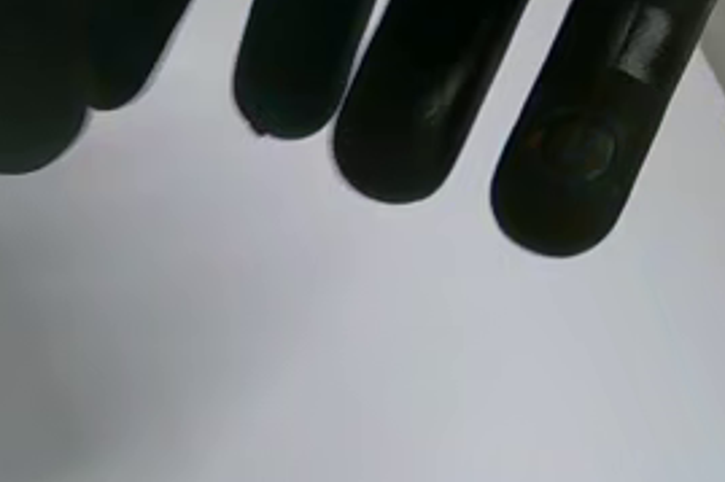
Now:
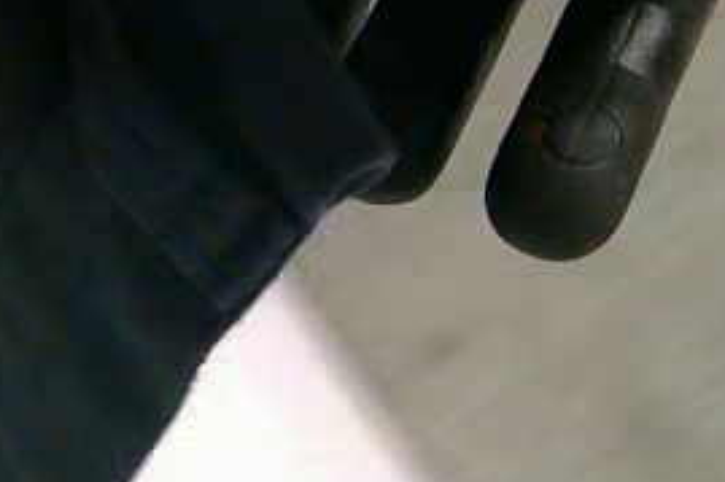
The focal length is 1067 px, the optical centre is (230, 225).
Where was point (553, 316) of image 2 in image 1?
out of view
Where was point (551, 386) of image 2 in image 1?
out of view
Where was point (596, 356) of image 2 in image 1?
out of view
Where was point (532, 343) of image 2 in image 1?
out of view
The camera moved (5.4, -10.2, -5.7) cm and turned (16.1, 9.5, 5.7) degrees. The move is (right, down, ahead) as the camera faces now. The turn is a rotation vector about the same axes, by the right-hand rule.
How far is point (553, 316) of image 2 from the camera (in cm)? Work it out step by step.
Same point in image 1: out of view, so can't triangulate
Depth ~ 70.8 cm
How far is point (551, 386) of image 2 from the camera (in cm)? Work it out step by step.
Same point in image 1: out of view, so can't triangulate
Depth ~ 71.1 cm
